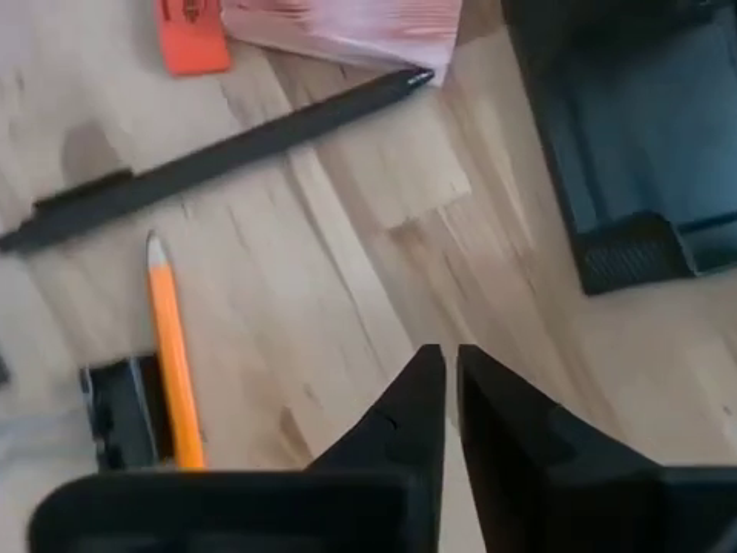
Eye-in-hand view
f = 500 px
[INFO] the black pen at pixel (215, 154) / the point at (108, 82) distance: 4.3 cm
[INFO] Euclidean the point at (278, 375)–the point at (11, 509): 8.1 cm
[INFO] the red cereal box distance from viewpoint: Not in view
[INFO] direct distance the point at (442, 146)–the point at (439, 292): 5.0 cm
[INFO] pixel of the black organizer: (676, 139)
